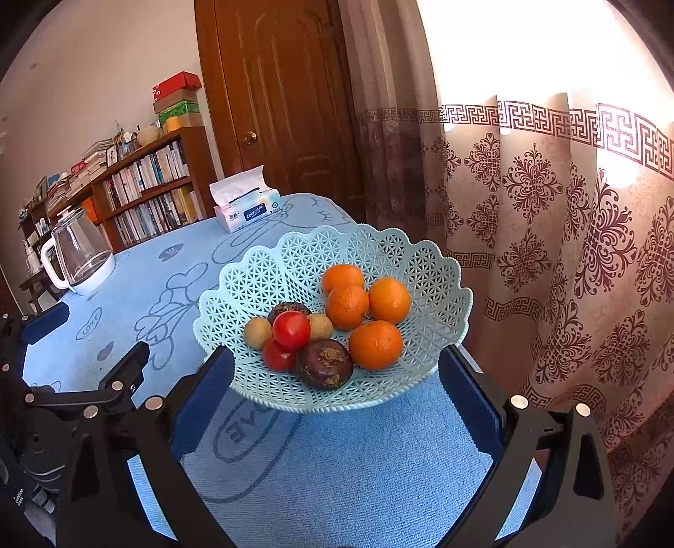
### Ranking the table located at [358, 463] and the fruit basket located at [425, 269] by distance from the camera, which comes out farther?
The fruit basket

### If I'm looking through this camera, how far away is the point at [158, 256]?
46 centimeters

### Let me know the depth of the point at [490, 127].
46 centimeters

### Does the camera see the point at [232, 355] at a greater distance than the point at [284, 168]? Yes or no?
No

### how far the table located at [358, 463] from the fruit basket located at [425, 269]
18 centimeters

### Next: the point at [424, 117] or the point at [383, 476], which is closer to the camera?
The point at [383, 476]

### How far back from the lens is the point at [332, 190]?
140 centimeters

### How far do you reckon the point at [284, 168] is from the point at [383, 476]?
144 centimeters

